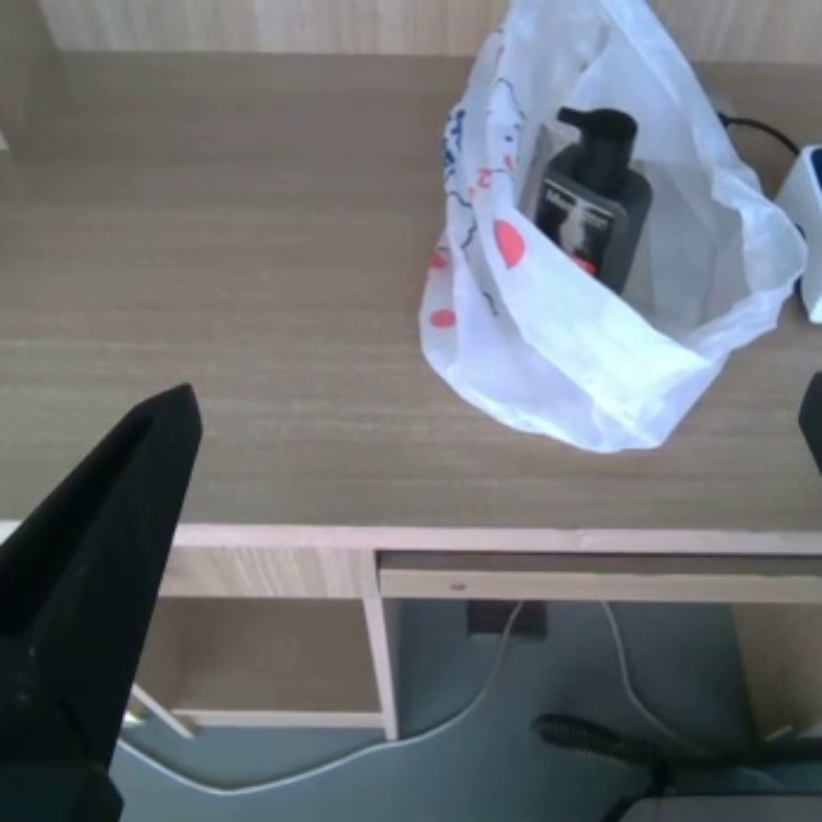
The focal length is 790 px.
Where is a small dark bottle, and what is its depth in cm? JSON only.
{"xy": [596, 192], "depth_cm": 43.9}
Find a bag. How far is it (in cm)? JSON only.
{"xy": [584, 364], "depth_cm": 41.2}
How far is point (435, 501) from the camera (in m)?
0.43
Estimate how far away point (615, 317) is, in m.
0.39
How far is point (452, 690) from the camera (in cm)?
105.3
